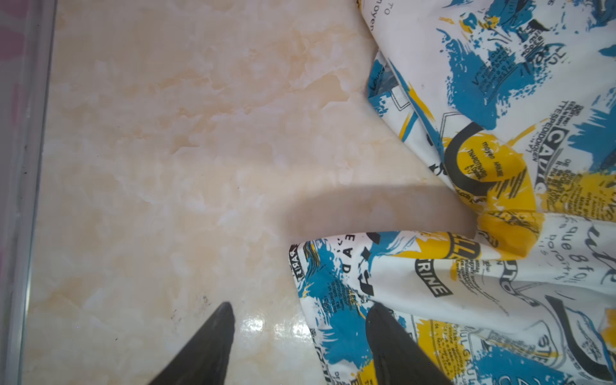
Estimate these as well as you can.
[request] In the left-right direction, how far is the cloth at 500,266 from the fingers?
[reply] right 150 mm
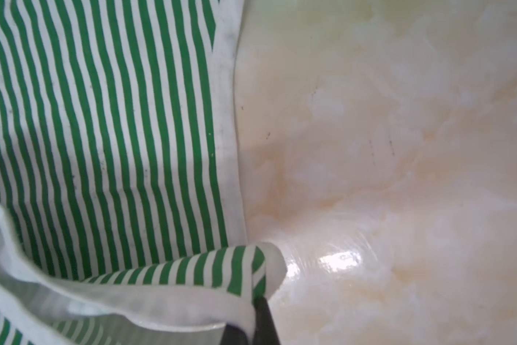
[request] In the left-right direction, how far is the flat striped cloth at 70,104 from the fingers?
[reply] left 104 mm
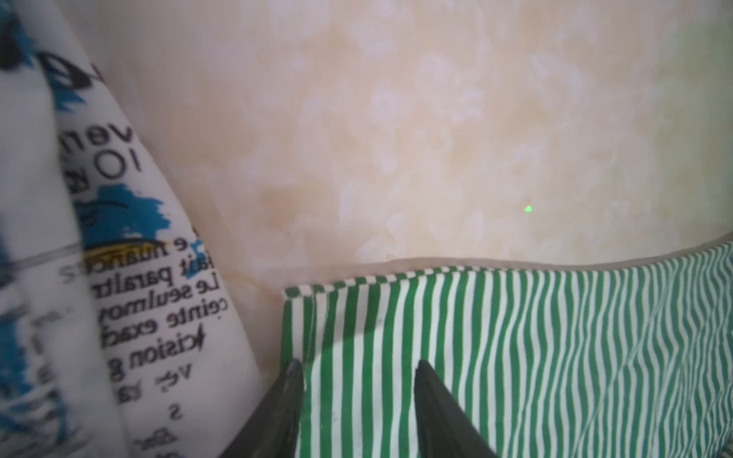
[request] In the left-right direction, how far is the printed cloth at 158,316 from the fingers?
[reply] left 58 mm
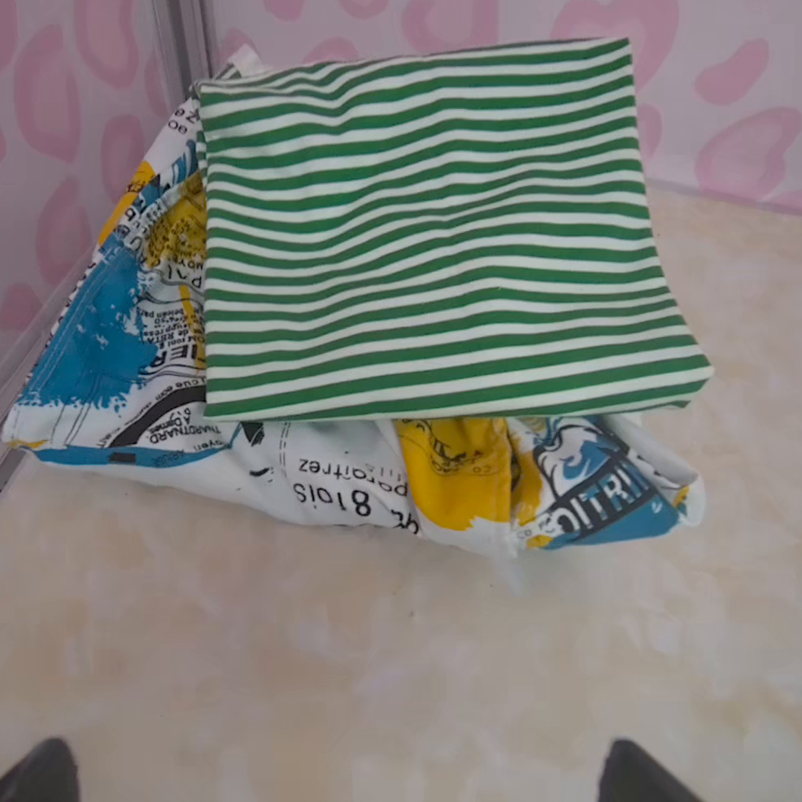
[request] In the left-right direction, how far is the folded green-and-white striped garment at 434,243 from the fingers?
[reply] right 46 mm
